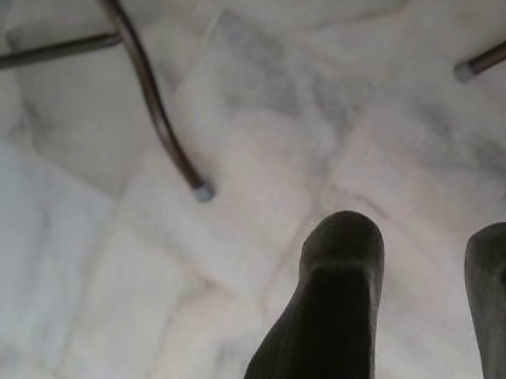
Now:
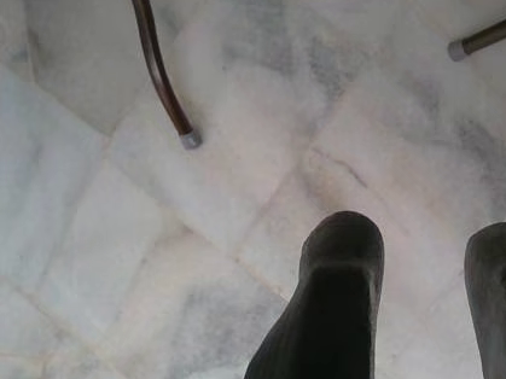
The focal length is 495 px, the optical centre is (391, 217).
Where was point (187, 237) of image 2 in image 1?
[211, 291]
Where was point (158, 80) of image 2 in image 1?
[165, 136]
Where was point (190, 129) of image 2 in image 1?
[201, 182]
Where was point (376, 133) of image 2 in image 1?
[391, 163]
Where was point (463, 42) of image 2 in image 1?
[469, 63]
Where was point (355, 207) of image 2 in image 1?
hidden
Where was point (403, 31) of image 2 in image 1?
[406, 59]
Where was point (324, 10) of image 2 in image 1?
[323, 47]
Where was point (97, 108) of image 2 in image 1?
[102, 171]
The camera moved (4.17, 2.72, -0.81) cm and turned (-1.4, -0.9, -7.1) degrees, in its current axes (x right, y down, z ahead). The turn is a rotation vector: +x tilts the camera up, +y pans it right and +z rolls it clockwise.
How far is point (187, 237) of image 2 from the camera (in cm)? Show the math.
Same point in image 1: (211, 291)
Lens distortion: small
Without the rotation = (211, 291) rotated by (1.4, 0.9, 7.1) degrees = (213, 256)
Disparity in x = 213 − 187 = 26 px
Pixels from centre = 213 − 391 = -178 px
Depth = (focal length × move right − pixels from centre × move ahead) / disparity = (495 × 4.17 − (-178) × (-0.81)) / 26 = (2064.15 − 144.18) / 26 = 1919.97 / 26 = 73.8 cm
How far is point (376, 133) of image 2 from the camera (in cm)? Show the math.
Same point in image 1: (391, 163)
Lens distortion: small
Without the rotation = (391, 163) rotated by (1.4, 0.9, 7.1) degrees = (406, 152)
Disparity in x = 406 − 376 = 30 px
Pixels from centre = 406 − 391 = 15 px
Depth = (focal length × move right − pixels from centre × move ahead) / disparity = (495 × 4.17 − 15 × (-0.81)) / 30 = (2064.15 − (-12.15)) / 30 = 2076.3 / 30 = 69.2 cm
